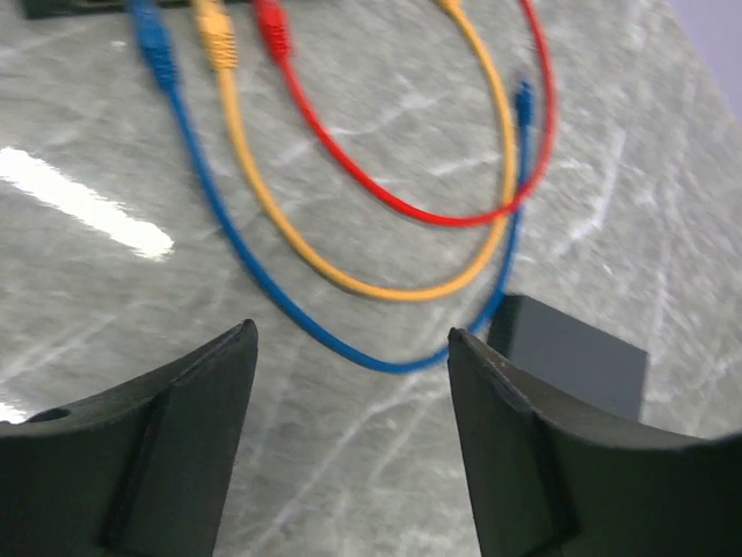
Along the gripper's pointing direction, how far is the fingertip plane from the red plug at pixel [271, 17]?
155 millimeters

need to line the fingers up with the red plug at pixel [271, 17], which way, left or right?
Left

